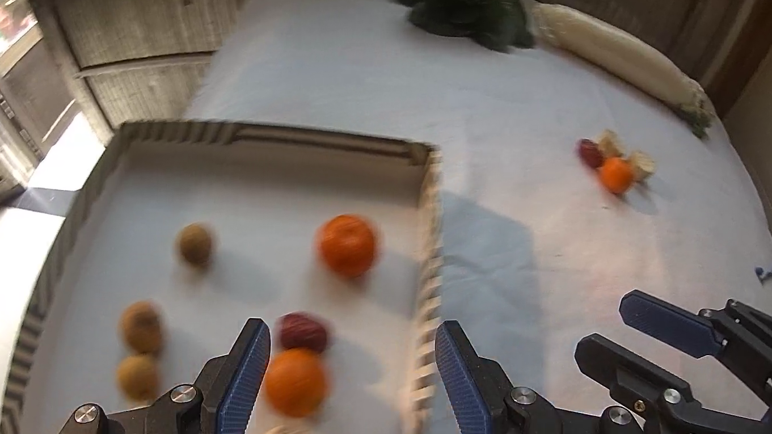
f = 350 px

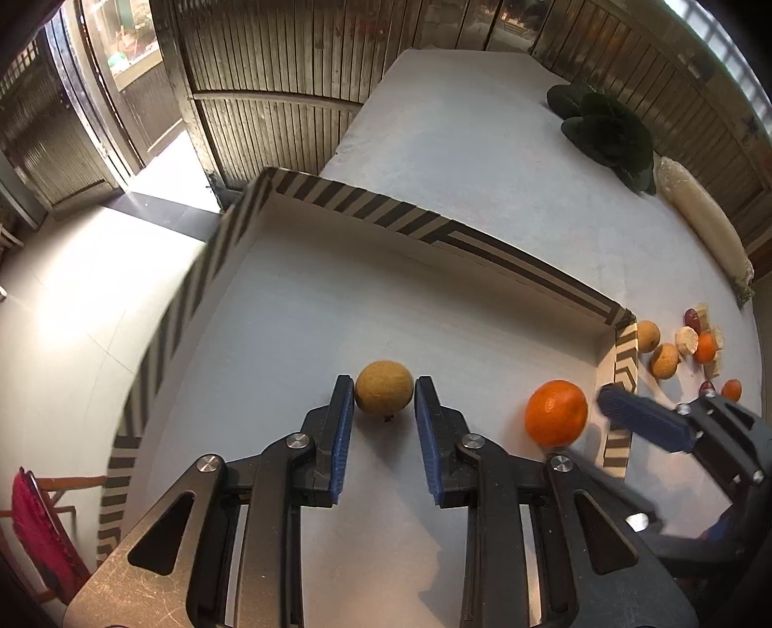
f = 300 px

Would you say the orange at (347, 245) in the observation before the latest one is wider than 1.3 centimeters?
yes

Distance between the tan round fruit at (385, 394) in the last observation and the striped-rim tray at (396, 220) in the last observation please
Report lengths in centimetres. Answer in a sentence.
The striped-rim tray at (396, 220) in the last observation lies at a distance from the tan round fruit at (385, 394) in the last observation of about 8.2 centimeters.

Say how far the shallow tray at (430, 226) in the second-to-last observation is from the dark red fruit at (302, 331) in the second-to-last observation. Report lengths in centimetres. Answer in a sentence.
distance from the shallow tray at (430, 226) in the second-to-last observation to the dark red fruit at (302, 331) in the second-to-last observation is roughly 8.9 centimeters

